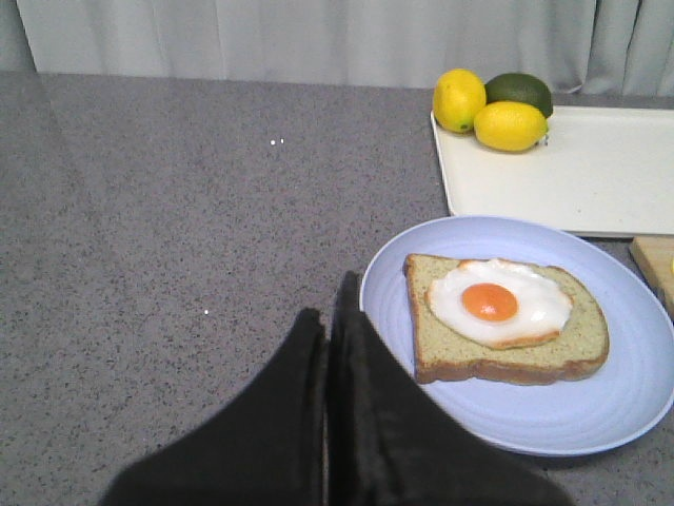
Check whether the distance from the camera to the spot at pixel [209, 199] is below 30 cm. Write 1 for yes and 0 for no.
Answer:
0
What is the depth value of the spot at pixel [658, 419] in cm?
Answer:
It's 31.8 cm away.
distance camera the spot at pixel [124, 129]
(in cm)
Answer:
65.8 cm or so.
